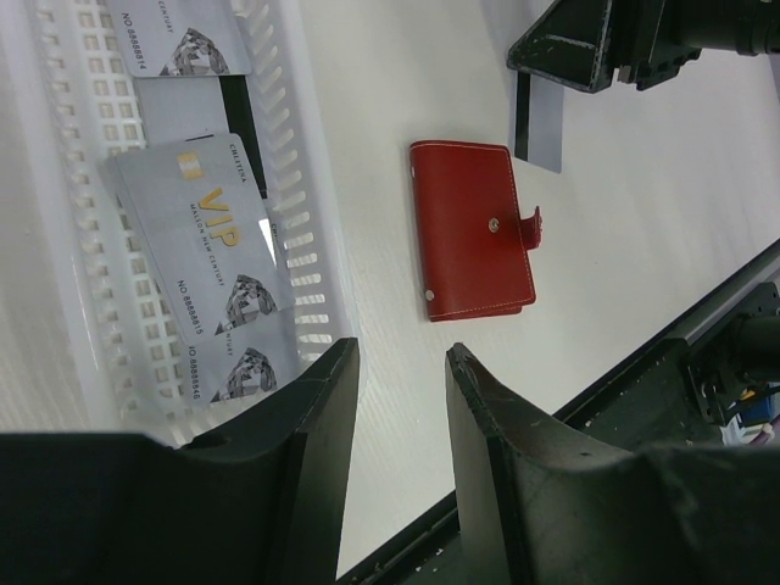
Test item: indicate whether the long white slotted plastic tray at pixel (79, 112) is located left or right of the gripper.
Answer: Left.
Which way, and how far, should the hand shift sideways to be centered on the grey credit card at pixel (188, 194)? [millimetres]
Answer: Left by 93 millimetres.
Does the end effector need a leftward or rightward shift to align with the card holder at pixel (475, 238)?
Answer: Right.
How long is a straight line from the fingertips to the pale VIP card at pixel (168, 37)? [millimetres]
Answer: About 177 millimetres.
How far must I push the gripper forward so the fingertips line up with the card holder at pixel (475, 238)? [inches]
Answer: About 5.1 inches.
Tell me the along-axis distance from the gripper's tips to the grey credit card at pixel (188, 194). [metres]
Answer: About 0.085 metres.
